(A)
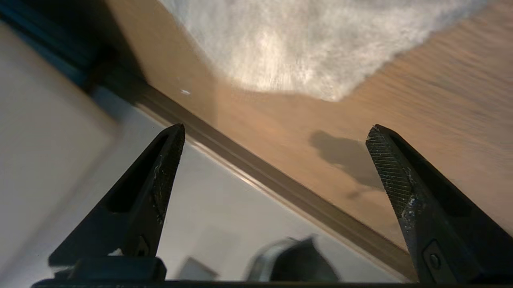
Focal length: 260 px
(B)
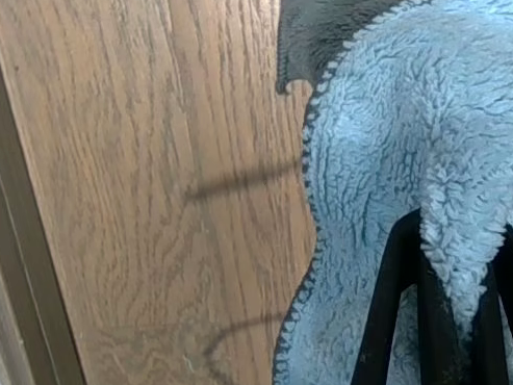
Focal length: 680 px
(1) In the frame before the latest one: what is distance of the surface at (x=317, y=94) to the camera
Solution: 299 mm, roughly.
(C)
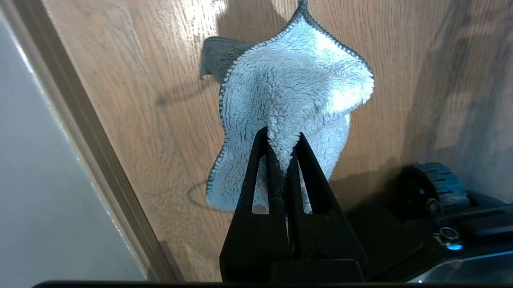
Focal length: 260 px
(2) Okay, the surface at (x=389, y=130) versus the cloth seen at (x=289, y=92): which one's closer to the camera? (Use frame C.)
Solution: The cloth seen at (x=289, y=92) sits closer.
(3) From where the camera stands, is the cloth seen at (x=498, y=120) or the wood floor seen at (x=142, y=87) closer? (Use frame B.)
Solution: It's the cloth.
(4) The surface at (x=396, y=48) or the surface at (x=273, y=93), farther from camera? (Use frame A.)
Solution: The surface at (x=273, y=93) sits farther back.
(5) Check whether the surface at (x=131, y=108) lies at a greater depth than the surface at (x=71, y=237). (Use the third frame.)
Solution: Yes.
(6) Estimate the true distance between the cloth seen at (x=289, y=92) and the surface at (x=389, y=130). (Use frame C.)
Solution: Approximately 489 mm.
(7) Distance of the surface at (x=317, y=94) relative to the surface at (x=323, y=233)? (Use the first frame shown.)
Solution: Around 509 mm, point to point.
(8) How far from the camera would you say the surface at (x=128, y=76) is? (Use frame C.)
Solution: I'd say 449 mm.
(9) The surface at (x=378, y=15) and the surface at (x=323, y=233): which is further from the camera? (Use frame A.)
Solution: The surface at (x=323, y=233) is further.
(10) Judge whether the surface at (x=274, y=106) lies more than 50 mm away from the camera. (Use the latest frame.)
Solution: Yes.
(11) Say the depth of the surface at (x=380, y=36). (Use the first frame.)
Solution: Depth: 186 mm.
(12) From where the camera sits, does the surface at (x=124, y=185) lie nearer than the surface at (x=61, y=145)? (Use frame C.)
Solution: No.
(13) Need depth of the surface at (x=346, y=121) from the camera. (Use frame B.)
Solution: About 140 mm from the camera.
